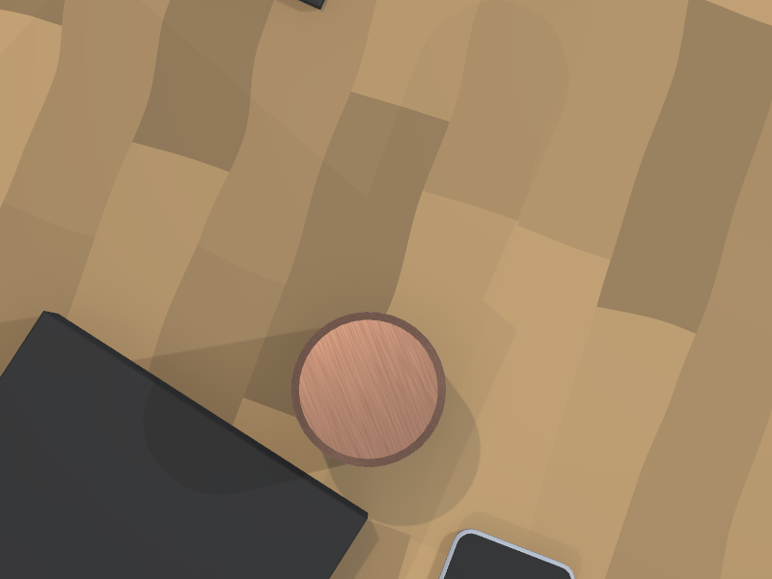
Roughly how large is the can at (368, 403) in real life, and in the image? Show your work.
Physical span ≈ 7.3 cm
Edges: (368, 312), (368, 466)
Span in pixels = 466 − 312 = 154 px
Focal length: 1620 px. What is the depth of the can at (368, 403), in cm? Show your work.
Distance = focal length × physical span ÷ span in pixels = 1620 × 7.3 ÷ 154 = 76.8 cm
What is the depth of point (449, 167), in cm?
88.6
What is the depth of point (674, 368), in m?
0.880
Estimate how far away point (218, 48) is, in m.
0.890
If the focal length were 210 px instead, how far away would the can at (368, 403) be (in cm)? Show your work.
Distance = focal length × physical span ÷ span in pixels = 210 × 7.3 ÷ 154 = 10.0 cm
